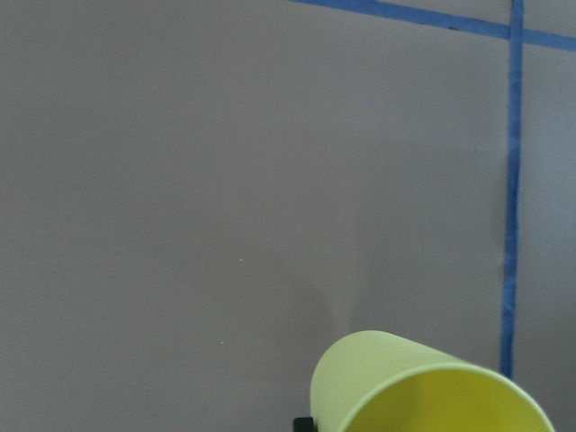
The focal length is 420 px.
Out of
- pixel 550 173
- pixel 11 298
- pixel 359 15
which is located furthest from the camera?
pixel 550 173

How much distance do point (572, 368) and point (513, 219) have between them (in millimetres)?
108

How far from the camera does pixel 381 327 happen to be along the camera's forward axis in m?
0.251

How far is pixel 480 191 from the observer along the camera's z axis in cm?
26.9

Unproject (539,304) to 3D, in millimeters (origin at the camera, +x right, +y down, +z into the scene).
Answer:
(165, 57, 274)

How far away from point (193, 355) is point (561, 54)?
0.309 meters

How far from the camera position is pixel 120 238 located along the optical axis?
223 mm

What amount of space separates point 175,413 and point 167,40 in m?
0.203

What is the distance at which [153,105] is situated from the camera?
0.753 feet

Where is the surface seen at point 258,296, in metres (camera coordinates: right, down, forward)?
(-0.017, 0.044, 0.236)

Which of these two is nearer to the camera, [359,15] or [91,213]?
[91,213]

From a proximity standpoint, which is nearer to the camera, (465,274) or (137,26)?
(137,26)

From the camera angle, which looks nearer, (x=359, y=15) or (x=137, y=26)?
(x=137, y=26)

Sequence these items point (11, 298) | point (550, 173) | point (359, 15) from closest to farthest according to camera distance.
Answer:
point (11, 298) < point (359, 15) < point (550, 173)

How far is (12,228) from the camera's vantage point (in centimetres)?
21.2

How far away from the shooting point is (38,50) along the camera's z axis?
0.716 feet

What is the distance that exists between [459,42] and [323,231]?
15.3 centimetres

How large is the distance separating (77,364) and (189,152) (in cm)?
12.6

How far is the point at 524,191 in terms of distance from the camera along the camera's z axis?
27.5cm

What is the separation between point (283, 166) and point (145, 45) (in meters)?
0.100

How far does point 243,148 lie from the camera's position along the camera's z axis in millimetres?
239

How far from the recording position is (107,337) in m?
0.219

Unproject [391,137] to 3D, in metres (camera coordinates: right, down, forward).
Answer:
(0.064, -0.050, 0.258)
